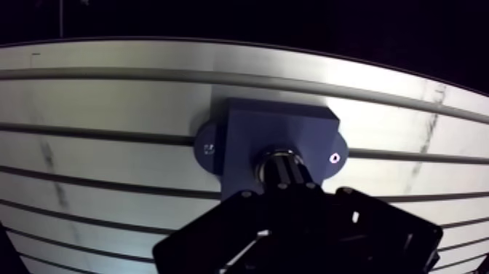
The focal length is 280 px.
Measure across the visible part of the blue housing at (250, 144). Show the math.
Actual size: about 10.3 cm
Opposite edges: (194, 154), (337, 130)
Apparent size = sqrt((337 - 194)^2 + (154 - 130)^2) = 145 px
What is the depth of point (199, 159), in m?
0.205
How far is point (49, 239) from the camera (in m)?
0.267
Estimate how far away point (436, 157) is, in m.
0.228
